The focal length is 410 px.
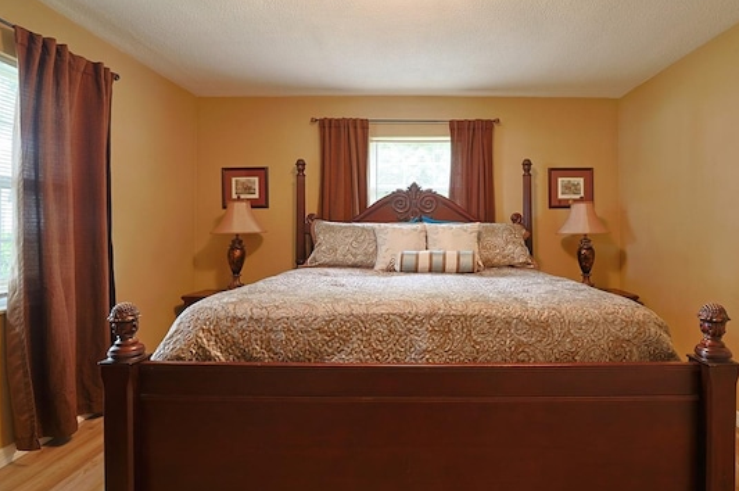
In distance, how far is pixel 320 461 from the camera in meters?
1.44

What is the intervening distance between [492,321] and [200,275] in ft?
10.7

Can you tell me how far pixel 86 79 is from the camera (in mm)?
2550

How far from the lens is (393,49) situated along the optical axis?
9.20 ft

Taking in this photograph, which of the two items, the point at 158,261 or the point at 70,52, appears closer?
the point at 70,52

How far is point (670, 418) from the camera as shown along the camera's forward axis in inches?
52.4

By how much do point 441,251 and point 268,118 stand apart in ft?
7.27

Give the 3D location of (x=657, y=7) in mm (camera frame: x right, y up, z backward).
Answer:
(1631, 1342, -2163)

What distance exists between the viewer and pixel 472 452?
1.39 metres

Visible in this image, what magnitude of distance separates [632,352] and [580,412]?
1.01ft

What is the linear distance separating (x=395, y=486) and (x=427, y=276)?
1.20 meters

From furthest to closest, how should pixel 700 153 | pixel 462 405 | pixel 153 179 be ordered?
pixel 153 179
pixel 700 153
pixel 462 405

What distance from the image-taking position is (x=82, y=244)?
2.53 meters

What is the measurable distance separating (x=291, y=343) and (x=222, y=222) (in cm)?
234

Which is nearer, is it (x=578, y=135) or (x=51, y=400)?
(x=51, y=400)

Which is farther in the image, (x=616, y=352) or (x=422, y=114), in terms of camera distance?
(x=422, y=114)

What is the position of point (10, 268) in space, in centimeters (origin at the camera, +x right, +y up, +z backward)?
(-177, -11, -215)

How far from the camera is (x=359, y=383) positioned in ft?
4.65

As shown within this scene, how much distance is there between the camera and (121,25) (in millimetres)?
2610

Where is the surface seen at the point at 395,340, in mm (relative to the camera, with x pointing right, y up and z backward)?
(101, -347, -1495)

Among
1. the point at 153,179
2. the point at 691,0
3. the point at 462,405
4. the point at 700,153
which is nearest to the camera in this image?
the point at 462,405

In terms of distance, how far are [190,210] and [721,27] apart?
4259 mm

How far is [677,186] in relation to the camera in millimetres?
2857
